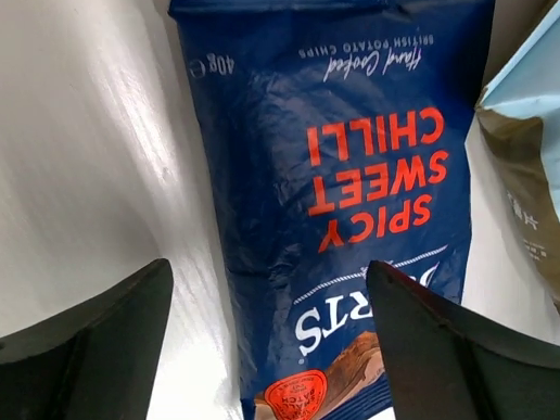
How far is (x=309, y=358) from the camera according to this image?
6.56 inches

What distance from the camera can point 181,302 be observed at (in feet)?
0.53

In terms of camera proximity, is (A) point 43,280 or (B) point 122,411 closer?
(B) point 122,411

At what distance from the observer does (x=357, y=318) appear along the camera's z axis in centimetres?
17.9

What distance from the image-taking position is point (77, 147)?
0.13 m

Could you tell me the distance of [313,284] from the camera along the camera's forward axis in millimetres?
156

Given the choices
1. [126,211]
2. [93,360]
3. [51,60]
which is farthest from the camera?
[126,211]

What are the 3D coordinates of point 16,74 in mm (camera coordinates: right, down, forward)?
(-74, -38, 118)

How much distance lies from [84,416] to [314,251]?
9.1 centimetres

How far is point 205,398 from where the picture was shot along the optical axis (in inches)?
7.14

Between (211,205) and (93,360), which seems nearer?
(93,360)

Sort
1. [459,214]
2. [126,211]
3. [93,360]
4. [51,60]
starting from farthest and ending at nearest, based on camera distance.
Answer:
[459,214] → [126,211] → [51,60] → [93,360]

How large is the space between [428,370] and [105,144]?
112 mm

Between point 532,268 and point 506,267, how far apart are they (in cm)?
2.9

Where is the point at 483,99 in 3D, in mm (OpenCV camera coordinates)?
(69, -38, 144)

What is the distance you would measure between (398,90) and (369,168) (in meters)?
0.03

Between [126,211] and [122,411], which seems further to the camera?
[126,211]

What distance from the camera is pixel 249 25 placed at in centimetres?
12.6

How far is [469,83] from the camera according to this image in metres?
0.16

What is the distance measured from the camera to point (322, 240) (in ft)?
0.49

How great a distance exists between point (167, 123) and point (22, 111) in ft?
0.14

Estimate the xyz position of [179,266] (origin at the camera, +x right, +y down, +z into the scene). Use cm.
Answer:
(-3.8, 2.1, 15.8)

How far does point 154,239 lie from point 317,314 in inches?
2.65
